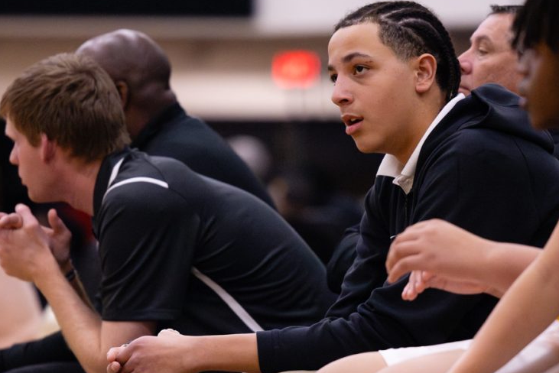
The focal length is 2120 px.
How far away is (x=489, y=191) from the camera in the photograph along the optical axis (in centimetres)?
407

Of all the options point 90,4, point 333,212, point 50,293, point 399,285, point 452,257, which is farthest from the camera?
point 90,4

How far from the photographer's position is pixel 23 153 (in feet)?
19.2

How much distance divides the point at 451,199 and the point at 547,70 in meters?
1.00

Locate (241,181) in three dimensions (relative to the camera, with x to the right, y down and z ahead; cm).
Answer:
(-12, -2, 688)

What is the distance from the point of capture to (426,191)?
4217mm

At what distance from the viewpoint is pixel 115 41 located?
716 centimetres

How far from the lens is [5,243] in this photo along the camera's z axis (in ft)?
18.6

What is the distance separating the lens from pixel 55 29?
19.8 m

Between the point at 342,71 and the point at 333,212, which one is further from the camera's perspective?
the point at 333,212

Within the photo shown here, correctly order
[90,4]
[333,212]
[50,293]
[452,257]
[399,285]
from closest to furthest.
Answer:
[452,257] < [399,285] < [50,293] < [333,212] < [90,4]

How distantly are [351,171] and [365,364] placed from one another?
63.4 feet

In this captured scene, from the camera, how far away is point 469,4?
1997 cm

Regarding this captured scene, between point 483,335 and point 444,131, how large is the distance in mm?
1192

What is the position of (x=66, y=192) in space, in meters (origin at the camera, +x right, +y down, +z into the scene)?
(-0.59, 0.02, 5.88)

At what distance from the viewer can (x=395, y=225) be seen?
179 inches

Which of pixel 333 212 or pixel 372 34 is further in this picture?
pixel 333 212

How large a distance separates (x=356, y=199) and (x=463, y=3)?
2909 mm

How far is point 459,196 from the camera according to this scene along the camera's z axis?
4.08 m

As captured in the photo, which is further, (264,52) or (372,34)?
(264,52)

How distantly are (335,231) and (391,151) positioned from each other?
26.4 feet

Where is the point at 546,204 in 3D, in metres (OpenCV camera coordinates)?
(0.53, 0.04, 4.18)

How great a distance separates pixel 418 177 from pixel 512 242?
1.22 ft
